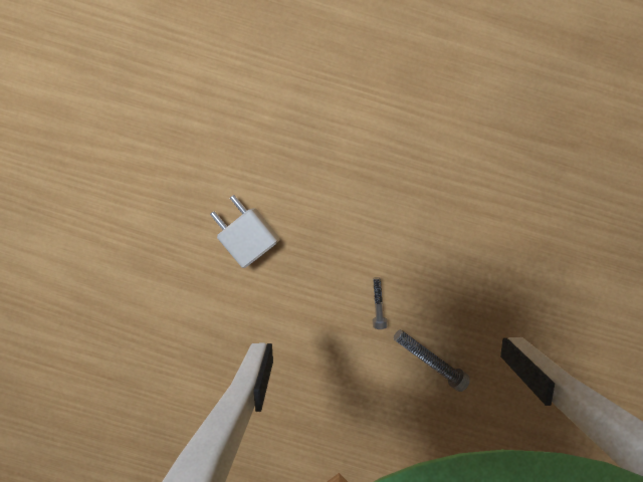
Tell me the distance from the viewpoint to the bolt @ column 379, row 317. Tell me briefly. The bolt @ column 379, row 317 sits about 9.4 inches away.
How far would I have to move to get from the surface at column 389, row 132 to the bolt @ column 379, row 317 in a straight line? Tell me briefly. Around 5.3 inches, point to point.
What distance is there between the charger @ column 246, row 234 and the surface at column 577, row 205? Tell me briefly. roughly 9.2 inches
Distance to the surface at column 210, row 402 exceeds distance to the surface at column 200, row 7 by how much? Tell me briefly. The surface at column 210, row 402 is 2.1 inches farther back.
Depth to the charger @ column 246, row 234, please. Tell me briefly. Roughly 8.7 inches from the viewpoint.
